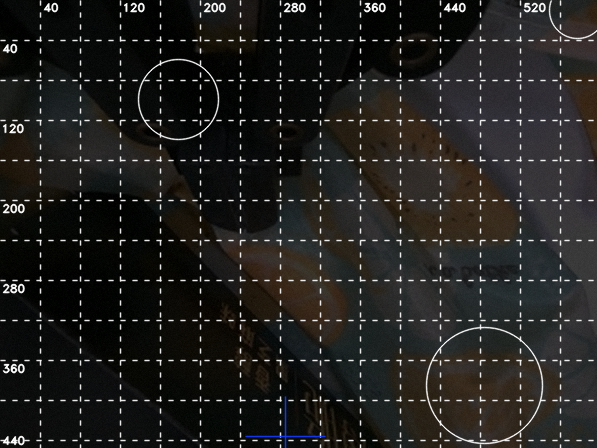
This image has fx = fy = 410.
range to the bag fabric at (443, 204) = 9.0 centimetres.
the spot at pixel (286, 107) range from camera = 6.5 centimetres.
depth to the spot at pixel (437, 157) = 8.6 centimetres.
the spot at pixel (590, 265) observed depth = 11.6 centimetres.
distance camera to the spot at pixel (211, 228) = 10.5 centimetres.
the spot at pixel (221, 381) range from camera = 9.5 centimetres.
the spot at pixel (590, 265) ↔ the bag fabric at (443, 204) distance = 5.8 centimetres.
